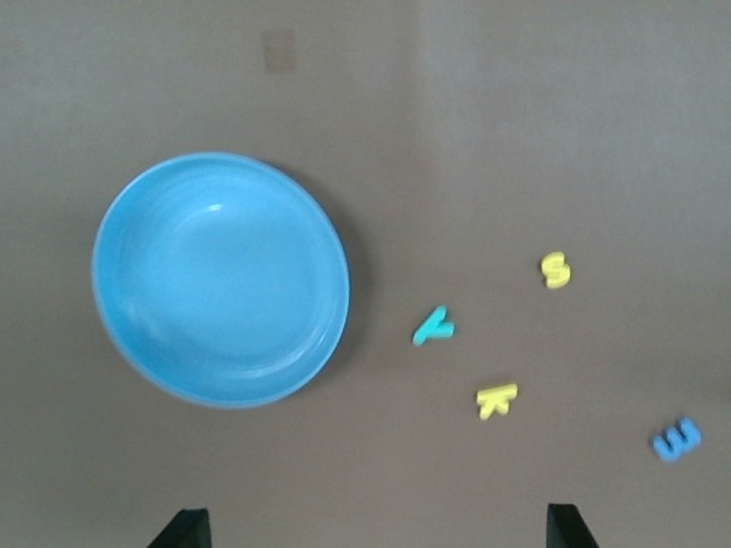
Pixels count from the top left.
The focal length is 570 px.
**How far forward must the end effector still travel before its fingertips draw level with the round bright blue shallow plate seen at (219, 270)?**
The axial distance from the jaws to the round bright blue shallow plate seen at (219, 270) is 11.5 inches.

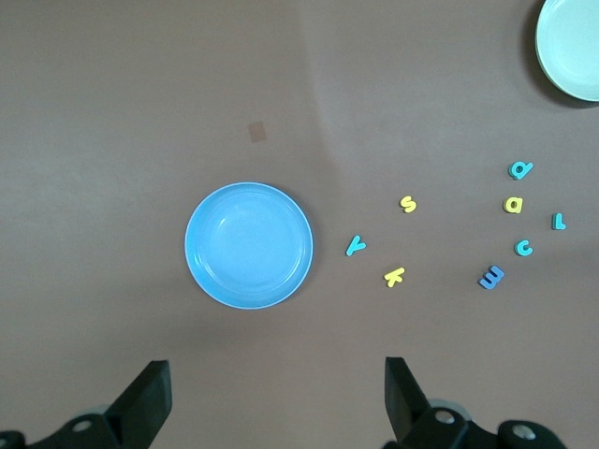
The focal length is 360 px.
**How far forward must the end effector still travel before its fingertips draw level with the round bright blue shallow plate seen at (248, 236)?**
The axial distance from the jaws to the round bright blue shallow plate seen at (248, 236) is 16.3 inches.

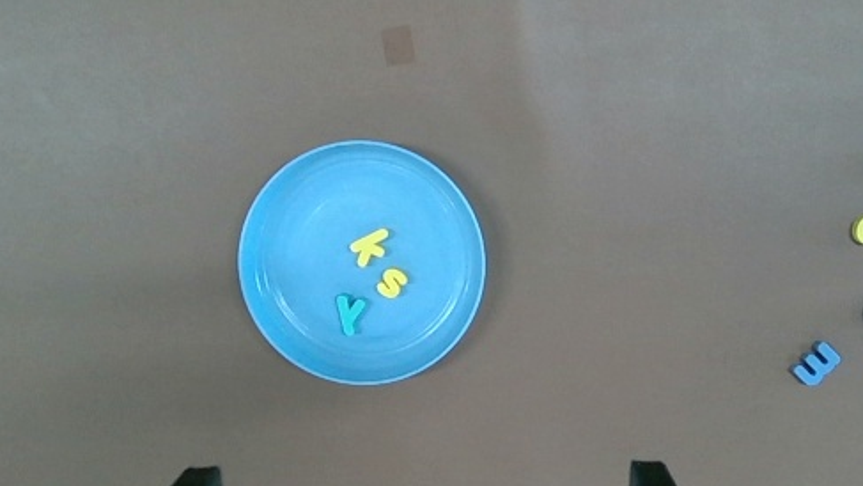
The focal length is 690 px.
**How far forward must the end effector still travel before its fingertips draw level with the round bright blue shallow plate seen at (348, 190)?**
The axial distance from the jaws to the round bright blue shallow plate seen at (348, 190) is 15.9 inches.

